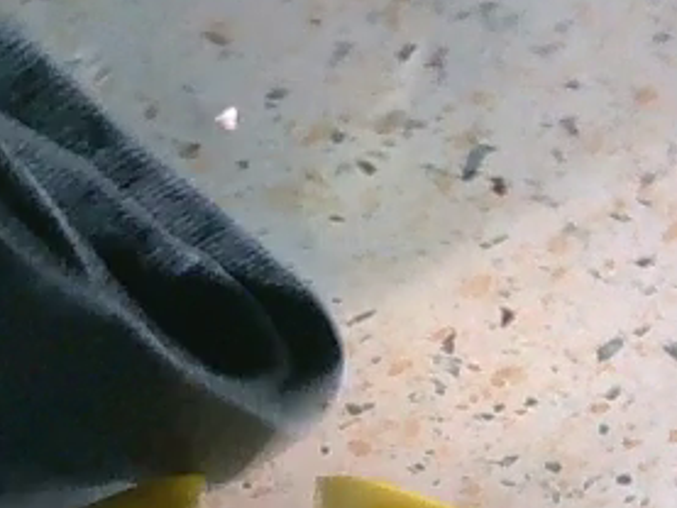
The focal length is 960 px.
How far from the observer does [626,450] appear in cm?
12.8

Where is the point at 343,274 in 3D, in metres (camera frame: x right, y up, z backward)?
(0.000, -0.002, -0.102)

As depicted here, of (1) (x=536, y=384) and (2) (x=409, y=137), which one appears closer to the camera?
(2) (x=409, y=137)

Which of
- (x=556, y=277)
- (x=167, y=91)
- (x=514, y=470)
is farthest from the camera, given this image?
(x=514, y=470)

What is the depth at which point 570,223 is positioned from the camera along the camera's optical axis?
10.2 cm

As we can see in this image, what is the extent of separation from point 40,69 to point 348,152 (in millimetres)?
30

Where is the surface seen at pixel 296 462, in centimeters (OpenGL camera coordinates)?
(-0.5, -2.5, -12.0)

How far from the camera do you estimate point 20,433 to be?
96 mm

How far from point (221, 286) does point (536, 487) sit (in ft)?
0.193

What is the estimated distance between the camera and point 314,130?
0.090 m

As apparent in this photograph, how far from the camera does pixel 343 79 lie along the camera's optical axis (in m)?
0.086

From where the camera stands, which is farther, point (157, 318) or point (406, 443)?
point (406, 443)

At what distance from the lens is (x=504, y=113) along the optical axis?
0.301ft

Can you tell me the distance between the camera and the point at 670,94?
0.093 m

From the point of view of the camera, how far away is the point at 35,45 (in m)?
0.079

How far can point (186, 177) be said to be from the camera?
0.091m

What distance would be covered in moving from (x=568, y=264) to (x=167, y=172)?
45 millimetres

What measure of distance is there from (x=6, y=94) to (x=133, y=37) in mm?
12

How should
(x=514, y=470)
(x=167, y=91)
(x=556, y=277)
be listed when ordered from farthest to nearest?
1. (x=514, y=470)
2. (x=556, y=277)
3. (x=167, y=91)

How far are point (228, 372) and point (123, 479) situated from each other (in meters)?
0.016

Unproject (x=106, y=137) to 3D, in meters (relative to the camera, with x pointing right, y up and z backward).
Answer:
(-0.021, 0.010, -0.084)

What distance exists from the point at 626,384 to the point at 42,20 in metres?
0.081

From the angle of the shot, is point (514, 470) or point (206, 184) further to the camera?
point (514, 470)
